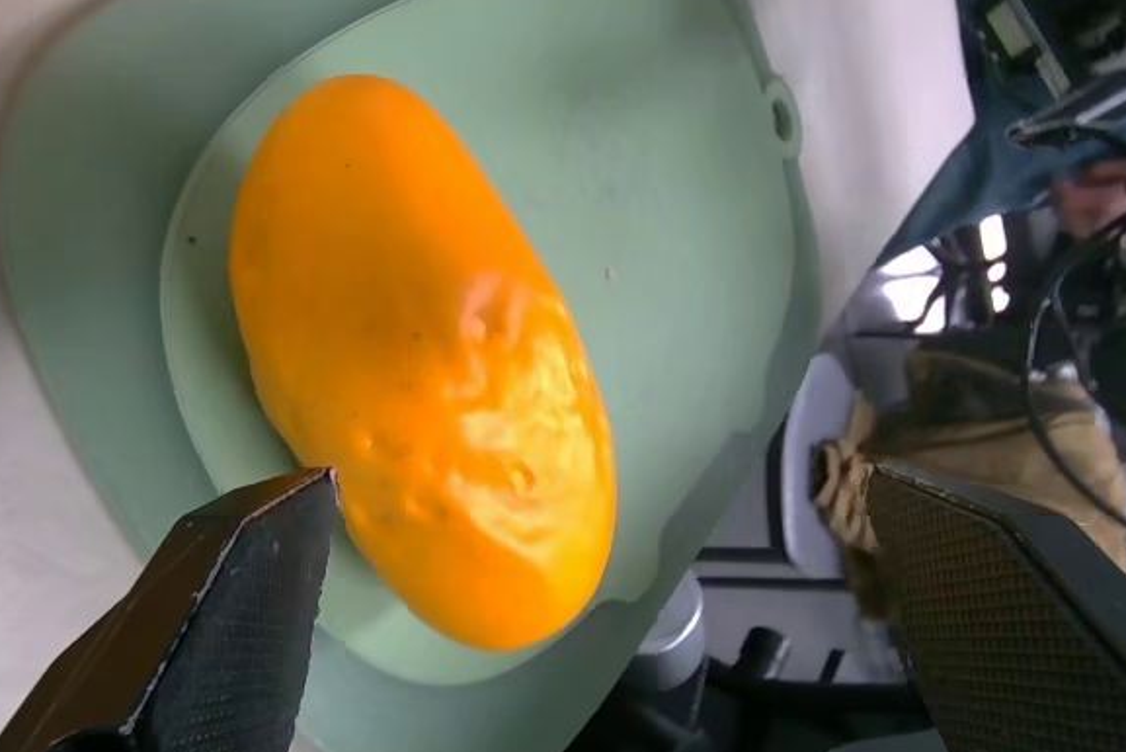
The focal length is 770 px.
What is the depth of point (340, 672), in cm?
15.8
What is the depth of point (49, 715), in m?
0.057
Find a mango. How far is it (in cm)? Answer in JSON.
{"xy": [422, 356], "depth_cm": 11.8}
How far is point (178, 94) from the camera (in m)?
0.140
